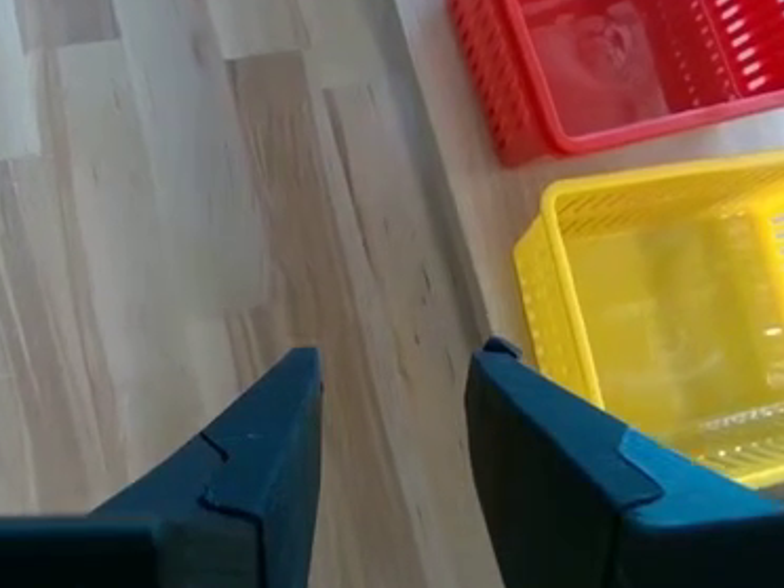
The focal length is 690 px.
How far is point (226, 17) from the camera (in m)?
0.34
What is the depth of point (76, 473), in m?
0.28
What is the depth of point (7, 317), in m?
0.29
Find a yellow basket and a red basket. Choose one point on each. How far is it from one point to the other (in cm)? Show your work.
Yellow basket: pixel (734, 317), depth ~ 32.4 cm
Red basket: pixel (654, 3), depth ~ 35.0 cm
Offset across the image ~ 16.1 cm
Depth offset = 35.0 - 32.4 = 2.6 cm
Straight-line distance = sqrt(offset across the image**2 + depth offset**2) = sqrt(16.1**2 + 2.6**2) = 16.3 cm
